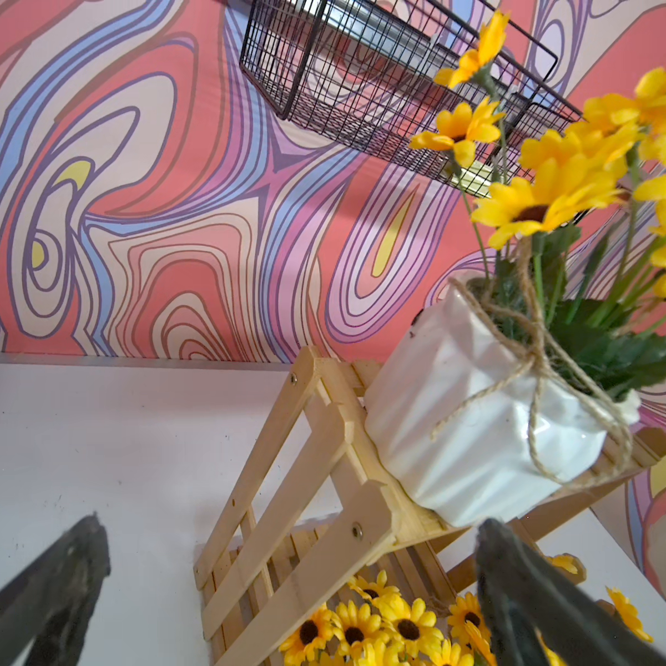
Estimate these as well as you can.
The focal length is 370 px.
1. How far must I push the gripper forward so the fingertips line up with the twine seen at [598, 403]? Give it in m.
0.042
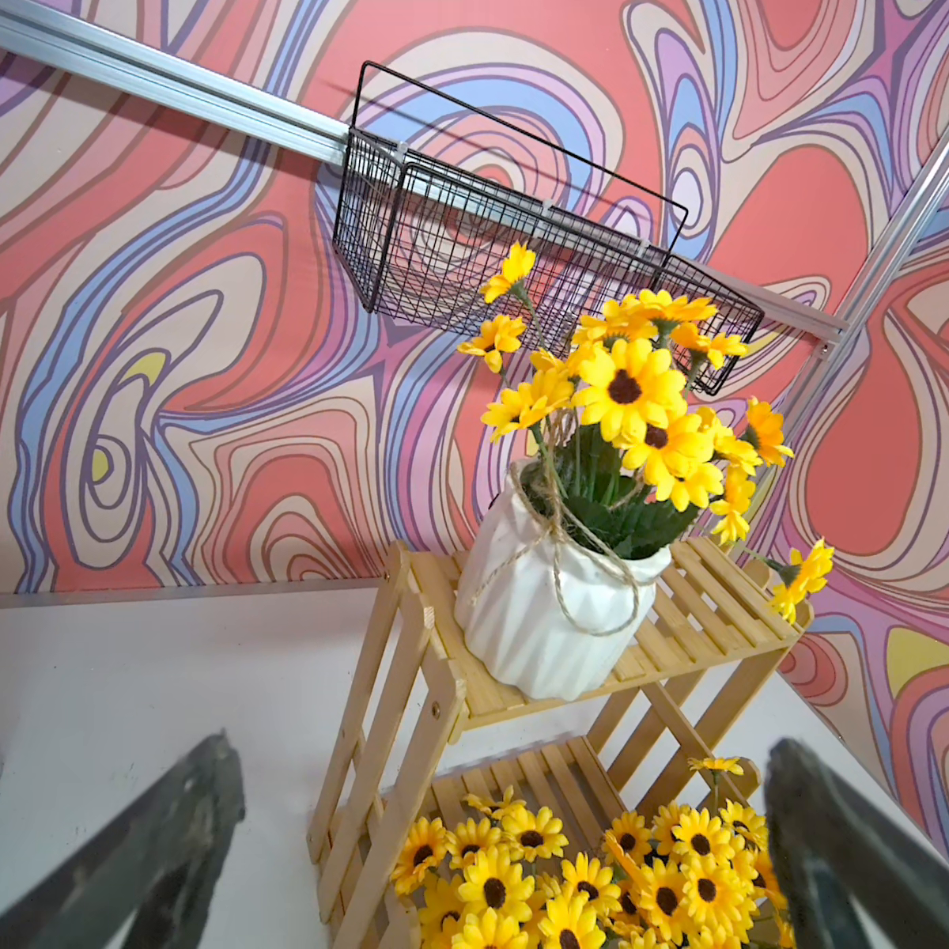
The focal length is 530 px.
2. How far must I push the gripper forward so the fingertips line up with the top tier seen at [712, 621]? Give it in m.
0.213
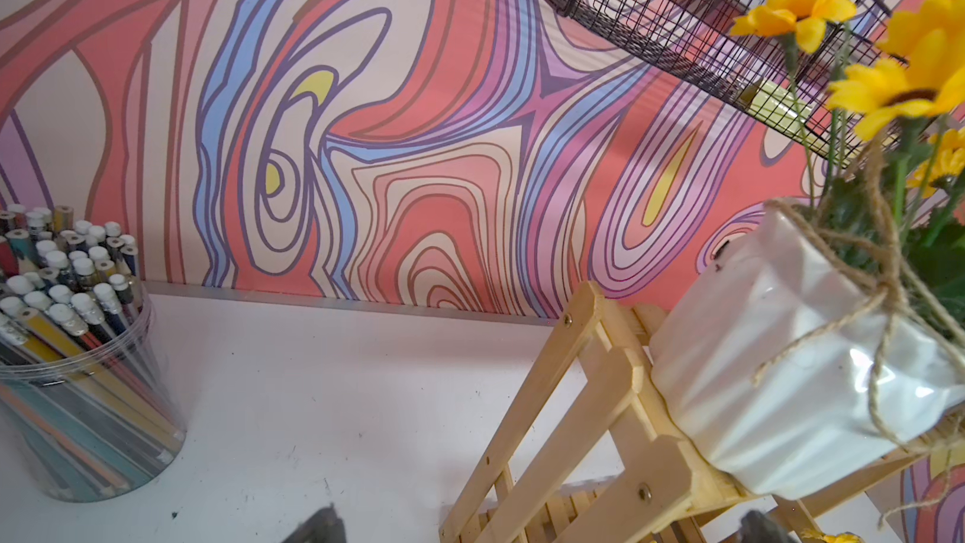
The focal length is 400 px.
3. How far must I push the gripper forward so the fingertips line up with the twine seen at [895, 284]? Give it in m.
0.038
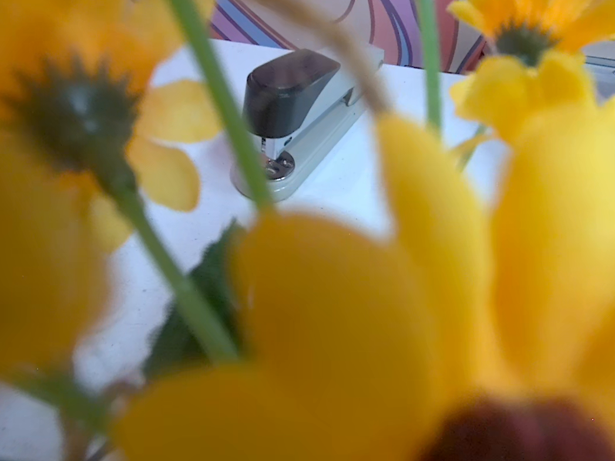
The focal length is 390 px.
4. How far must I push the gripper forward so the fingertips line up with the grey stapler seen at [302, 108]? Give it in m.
0.144
